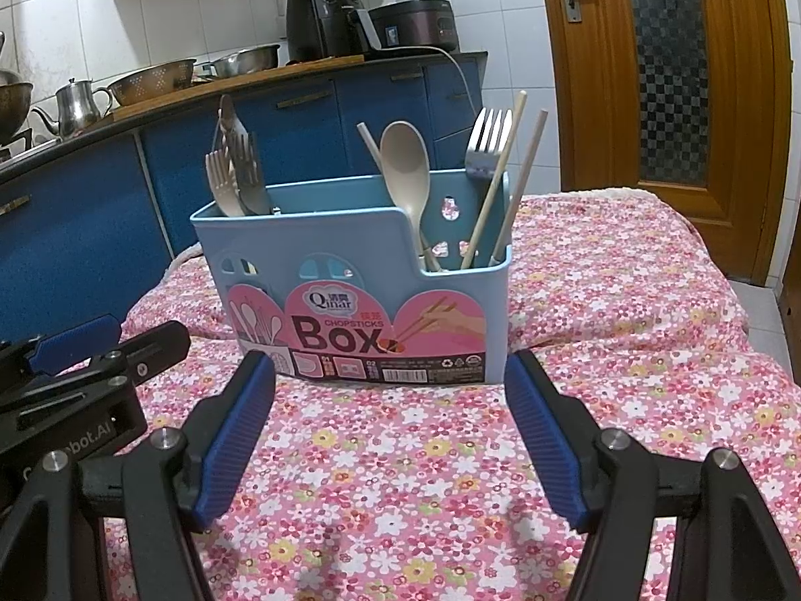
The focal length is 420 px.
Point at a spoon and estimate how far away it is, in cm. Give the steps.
Position in the image: (406, 173)
Edges: (388, 189), (429, 185)
Apparent size = √((429 − 388)² + (189 − 185)²) = 41 px
Real size ≈ 2.5 cm
Depth = focal length × real size ÷ apparent size = 420 × 2.5 ÷ 41 = 25.6 cm
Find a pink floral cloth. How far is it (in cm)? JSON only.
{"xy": [388, 523], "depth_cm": 15.5}
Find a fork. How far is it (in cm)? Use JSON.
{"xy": [219, 173], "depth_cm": 25.6}
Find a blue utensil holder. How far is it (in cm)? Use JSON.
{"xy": [336, 228], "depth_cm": 20.5}
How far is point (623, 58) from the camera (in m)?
1.075
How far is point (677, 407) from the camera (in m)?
0.171
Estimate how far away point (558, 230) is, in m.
0.390
